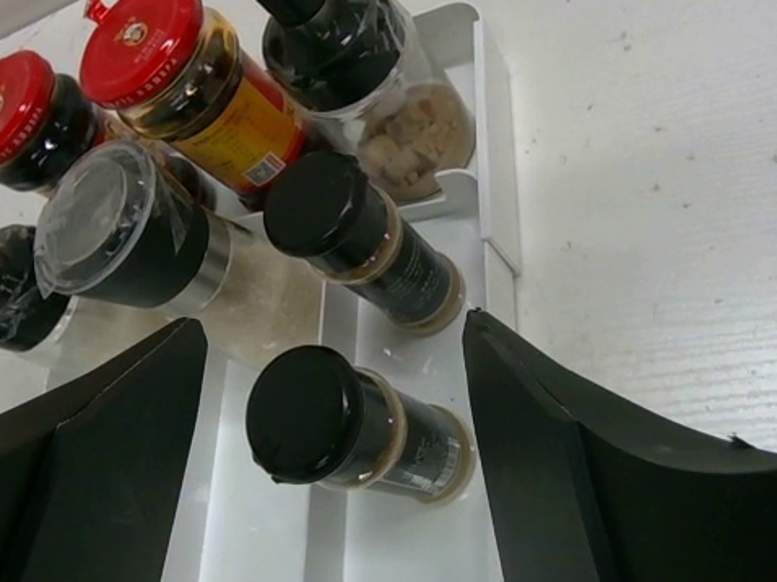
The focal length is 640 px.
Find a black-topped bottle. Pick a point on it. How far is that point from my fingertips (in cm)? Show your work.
Where the fingertips would meet: at (332, 329), depth ≈ 14.9 cm
Black-topped bottle: at (342, 46), depth ≈ 24.5 cm
Ahead = object depth − fingertip depth = 24.5 − 14.9 = 9.6 cm
Right of the fingertips ≈ 0.0 cm
Down from the fingertips ≈ -9.6 cm
Straight-line distance = √(ahead² + right² + down²) = √(9.6² + 0.0² + (-9.6)²) = 13.6 cm
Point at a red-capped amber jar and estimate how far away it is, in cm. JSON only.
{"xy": [164, 62], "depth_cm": 25.7}
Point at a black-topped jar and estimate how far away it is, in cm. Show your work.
Location: (330, 220)
Edge pixels: (332, 280), (399, 216)
Size in the image = √((399 − 332)² + (280 − 216)²) = 93 px
Actual size ≈ 3.4 cm
Depth = focal length × actual size ÷ size in the image = 640 × 3.4 ÷ 93 = 23.4 cm
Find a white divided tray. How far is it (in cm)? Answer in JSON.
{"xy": [262, 556], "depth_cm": 29.4}
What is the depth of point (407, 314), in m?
0.279
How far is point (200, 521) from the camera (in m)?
0.314
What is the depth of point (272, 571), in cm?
28.9
